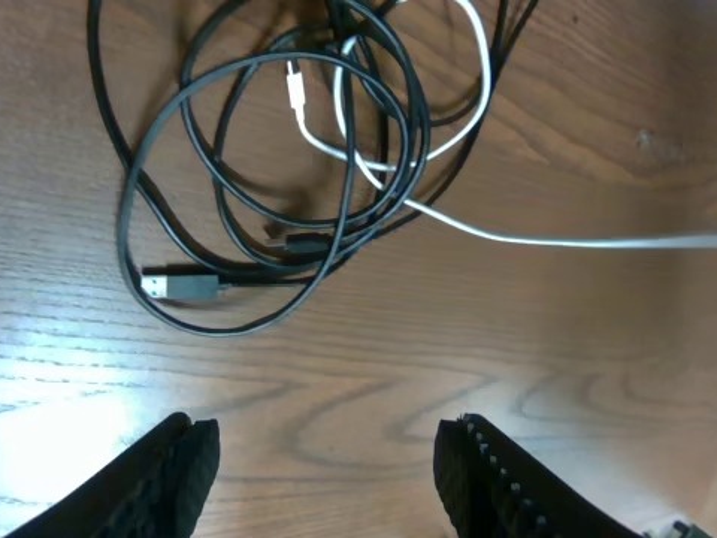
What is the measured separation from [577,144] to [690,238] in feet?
0.768

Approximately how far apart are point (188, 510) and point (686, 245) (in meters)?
0.581

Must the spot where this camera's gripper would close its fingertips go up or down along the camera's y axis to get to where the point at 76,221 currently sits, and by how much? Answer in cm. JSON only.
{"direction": "up", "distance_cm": 5.6}

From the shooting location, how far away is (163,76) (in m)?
0.220

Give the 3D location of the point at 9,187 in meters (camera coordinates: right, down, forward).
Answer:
(-0.153, -0.036, 0.201)

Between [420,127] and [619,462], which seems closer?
[420,127]

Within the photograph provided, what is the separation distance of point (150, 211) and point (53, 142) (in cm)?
5.1

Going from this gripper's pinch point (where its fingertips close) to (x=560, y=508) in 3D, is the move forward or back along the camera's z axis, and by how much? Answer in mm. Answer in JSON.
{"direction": "back", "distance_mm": 33}

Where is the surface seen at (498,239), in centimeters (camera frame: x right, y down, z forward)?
(10.4, -2.2, 37.2)

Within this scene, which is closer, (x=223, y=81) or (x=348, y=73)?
(x=223, y=81)

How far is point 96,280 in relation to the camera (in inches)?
9.13

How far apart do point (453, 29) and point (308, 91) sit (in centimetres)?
10.3

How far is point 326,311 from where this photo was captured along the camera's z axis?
312mm

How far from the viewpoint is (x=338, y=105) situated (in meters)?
0.266

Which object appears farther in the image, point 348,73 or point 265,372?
point 265,372

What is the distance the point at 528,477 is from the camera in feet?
0.229

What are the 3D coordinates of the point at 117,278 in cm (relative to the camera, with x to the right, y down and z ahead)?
(-12.2, 0.5, 23.7)

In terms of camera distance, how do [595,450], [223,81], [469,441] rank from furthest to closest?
[595,450], [223,81], [469,441]

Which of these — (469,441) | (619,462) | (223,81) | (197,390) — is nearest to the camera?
(469,441)

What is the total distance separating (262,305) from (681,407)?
0.631 metres

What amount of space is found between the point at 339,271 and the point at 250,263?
60 mm

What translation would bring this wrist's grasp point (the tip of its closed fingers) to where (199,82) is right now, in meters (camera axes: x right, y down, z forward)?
(-0.067, -0.121, 0.127)

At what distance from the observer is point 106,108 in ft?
0.690

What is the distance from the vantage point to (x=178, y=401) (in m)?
0.276

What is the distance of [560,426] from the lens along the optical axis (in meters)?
0.513

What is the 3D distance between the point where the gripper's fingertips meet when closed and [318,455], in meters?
0.273

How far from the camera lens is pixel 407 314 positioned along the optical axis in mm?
349
